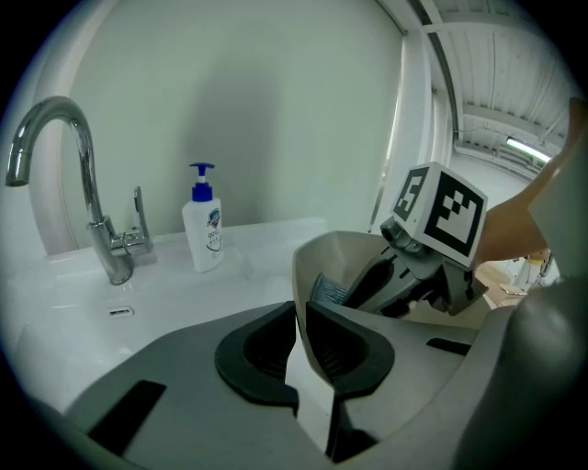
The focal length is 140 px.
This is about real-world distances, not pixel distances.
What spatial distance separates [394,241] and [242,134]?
42.6cm

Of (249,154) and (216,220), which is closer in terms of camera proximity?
(216,220)

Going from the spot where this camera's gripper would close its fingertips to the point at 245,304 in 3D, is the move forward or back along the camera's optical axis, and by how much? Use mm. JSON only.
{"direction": "forward", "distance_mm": 83}

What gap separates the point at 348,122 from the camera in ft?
1.582

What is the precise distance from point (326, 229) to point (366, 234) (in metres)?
0.184

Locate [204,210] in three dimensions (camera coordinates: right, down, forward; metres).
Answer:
(-0.134, -0.034, 0.177)

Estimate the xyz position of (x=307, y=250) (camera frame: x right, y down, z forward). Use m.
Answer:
(0.013, 0.022, 0.189)

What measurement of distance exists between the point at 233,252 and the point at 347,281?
237 millimetres

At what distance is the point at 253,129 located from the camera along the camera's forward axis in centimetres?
32.7

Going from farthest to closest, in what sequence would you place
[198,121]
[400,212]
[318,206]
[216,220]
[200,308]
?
[318,206], [198,121], [216,220], [200,308], [400,212]

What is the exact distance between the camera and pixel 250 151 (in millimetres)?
351

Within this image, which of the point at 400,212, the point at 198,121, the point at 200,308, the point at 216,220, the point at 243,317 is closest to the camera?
the point at 243,317

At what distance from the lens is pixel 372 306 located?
0.391 ft

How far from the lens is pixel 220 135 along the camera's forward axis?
0.290m

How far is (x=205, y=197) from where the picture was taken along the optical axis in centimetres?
18.0

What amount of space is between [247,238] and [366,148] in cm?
71.3

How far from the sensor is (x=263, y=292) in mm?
220

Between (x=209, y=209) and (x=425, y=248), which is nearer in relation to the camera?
(x=425, y=248)

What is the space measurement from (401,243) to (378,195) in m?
0.921

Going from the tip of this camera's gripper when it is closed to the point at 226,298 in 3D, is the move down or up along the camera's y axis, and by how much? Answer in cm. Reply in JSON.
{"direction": "down", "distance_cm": 4.7}

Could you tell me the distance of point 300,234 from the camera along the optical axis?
1.298 feet

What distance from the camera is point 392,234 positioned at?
5.31 inches

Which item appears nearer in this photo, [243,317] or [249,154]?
[243,317]

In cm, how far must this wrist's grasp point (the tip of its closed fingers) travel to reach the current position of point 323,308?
2.4

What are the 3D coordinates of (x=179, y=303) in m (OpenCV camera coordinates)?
(-0.176, 0.104, 0.158)

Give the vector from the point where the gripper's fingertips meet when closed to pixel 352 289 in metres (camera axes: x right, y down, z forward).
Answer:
(0.069, 0.024, 0.069)

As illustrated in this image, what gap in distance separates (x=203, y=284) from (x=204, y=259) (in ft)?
0.138
